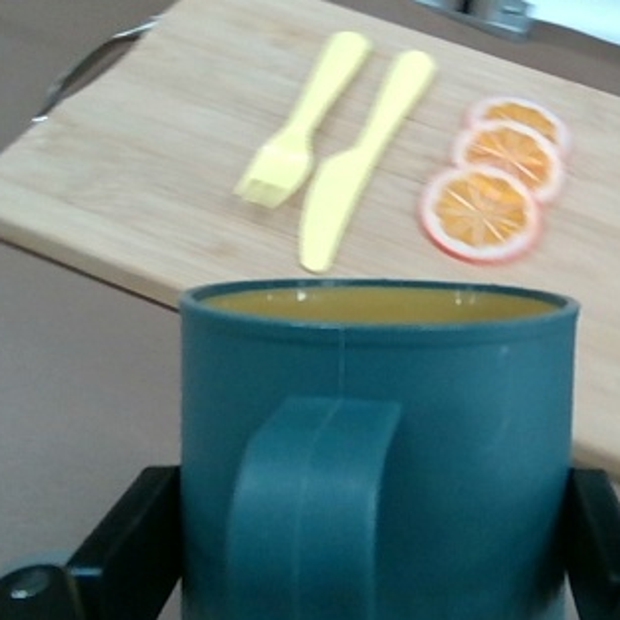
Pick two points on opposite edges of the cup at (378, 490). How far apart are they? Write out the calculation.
True size ~ 6.8 cm
Endpoints: (183, 490), (563, 490)
Apparent size = 563 - 183 = 380 px
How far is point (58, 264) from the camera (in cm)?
33.8
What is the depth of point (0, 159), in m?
0.353
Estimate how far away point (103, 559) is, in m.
0.119
